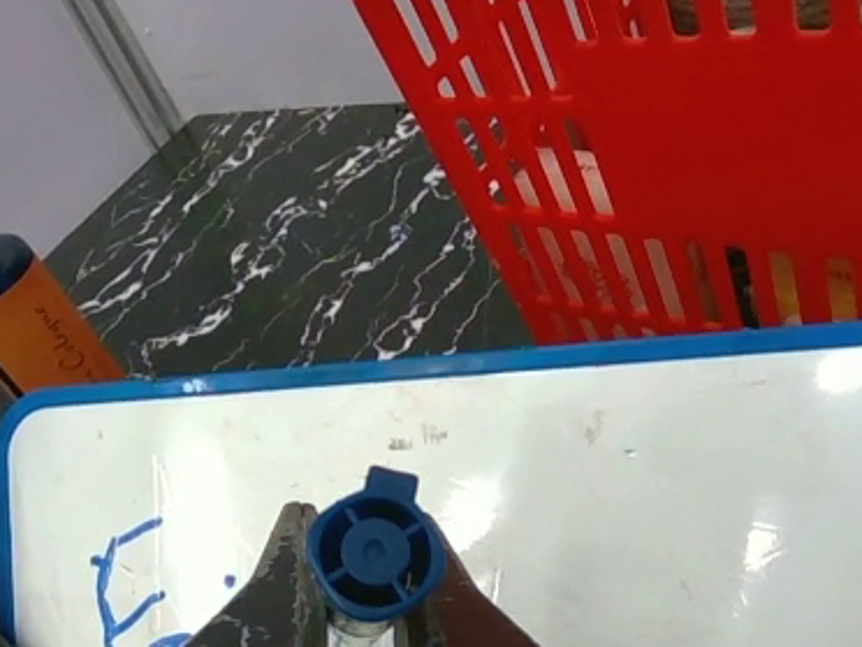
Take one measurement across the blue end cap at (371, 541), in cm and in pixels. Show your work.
Actual span ≈ 1.4 cm
Edge pixels: (352, 497), (403, 613)
Span in pixels = sqrt((403 - 352)^2 + (613 - 497)^2) = 127 px
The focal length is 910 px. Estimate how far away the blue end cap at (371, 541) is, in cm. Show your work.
Depth = focal length * actual span / span in pixels = 910 * 1.4 / 127 = 10.0 cm
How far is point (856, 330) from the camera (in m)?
0.202
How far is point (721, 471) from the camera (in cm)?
21.1
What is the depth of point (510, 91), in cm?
30.1
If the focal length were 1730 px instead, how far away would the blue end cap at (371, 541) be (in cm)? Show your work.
Depth = focal length * actual span / span in pixels = 1730 * 1.4 / 127 = 19.1 cm
